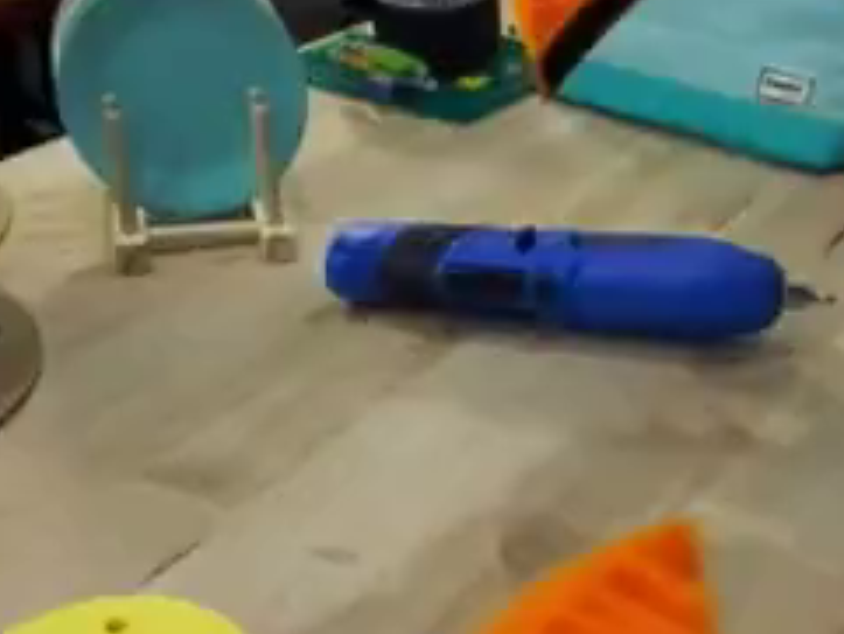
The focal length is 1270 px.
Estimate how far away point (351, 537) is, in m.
0.452
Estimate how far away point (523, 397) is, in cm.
53.6
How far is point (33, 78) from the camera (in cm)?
241.6
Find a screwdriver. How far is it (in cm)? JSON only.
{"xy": [551, 278], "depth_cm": 55.6}
